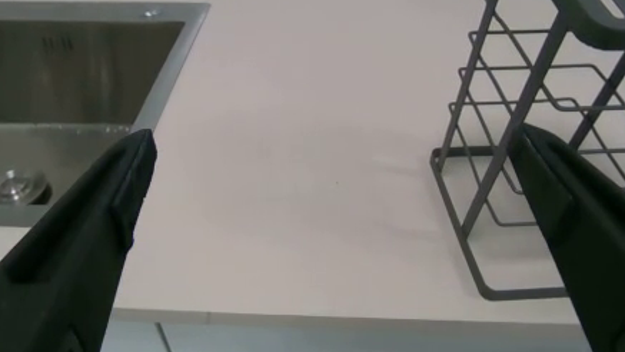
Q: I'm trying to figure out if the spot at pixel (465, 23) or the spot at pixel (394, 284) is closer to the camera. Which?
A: The spot at pixel (394, 284)
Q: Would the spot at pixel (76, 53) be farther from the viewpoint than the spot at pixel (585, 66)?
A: Yes
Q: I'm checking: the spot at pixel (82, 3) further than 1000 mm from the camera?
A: No
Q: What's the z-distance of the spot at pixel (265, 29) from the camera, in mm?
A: 579 mm
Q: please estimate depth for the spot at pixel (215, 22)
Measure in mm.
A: 589 mm
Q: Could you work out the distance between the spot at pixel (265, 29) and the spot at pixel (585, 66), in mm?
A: 358 mm
